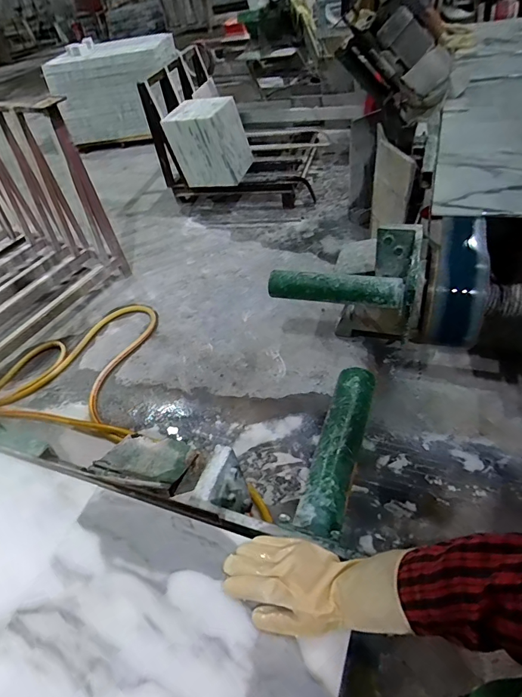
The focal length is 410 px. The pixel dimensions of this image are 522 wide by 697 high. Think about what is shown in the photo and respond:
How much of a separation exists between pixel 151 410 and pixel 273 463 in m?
0.614

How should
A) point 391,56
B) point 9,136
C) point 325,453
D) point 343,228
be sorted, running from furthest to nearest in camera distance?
point 343,228
point 9,136
point 391,56
point 325,453

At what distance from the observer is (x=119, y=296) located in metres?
2.457

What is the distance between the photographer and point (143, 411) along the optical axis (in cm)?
182.8

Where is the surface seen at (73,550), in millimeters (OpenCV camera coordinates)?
(-295, 317, 645)

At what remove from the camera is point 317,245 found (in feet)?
8.513

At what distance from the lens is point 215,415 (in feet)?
5.755

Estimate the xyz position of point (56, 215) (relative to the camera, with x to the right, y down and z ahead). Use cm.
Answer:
(-119.4, -77.4, 240.7)

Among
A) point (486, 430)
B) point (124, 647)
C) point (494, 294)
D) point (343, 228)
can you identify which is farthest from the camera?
point (343, 228)

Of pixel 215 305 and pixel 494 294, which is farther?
pixel 215 305

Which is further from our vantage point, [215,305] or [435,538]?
[215,305]

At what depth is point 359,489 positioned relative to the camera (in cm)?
144.2

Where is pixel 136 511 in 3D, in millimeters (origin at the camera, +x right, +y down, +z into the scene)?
(-204, 268, 675)

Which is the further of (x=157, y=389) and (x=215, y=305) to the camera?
(x=215, y=305)

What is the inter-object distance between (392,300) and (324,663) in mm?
913

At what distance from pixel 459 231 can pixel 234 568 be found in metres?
1.038

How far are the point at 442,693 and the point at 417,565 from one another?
3.028ft

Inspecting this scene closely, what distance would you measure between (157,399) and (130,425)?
0.161 m

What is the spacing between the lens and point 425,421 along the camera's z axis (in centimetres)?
160.4

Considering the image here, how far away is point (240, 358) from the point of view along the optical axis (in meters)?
1.963

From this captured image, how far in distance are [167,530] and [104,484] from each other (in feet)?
0.520

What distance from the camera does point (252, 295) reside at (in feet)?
7.467

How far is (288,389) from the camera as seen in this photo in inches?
70.83
